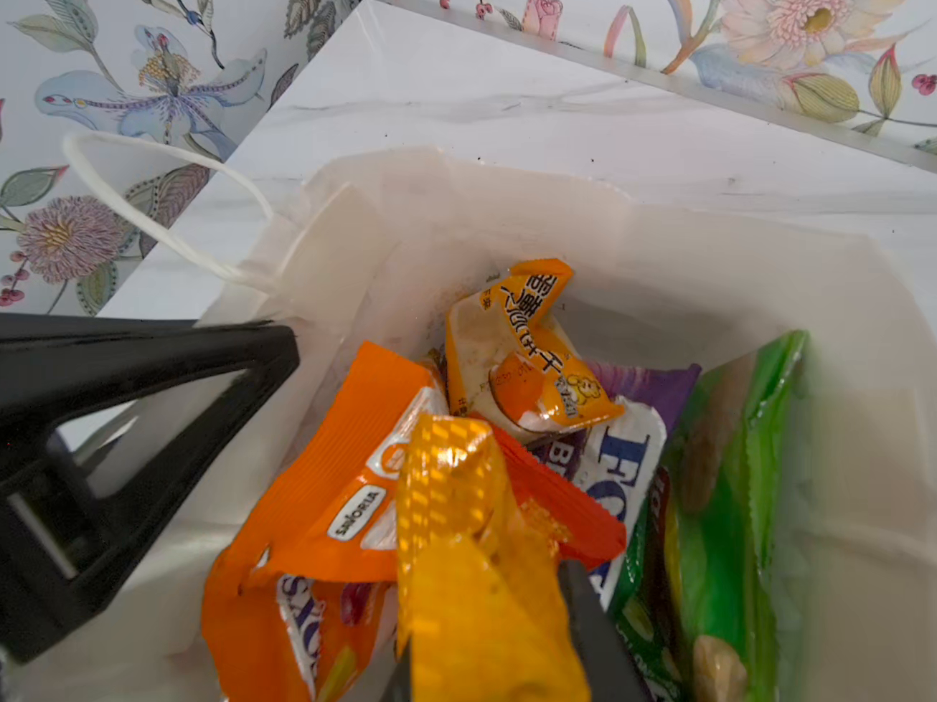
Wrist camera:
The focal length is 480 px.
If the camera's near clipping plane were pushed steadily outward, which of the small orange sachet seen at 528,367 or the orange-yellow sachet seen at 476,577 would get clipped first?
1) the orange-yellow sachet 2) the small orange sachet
1)
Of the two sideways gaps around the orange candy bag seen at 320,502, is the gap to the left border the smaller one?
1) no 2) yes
2)
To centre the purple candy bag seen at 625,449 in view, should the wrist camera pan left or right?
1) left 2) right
2)
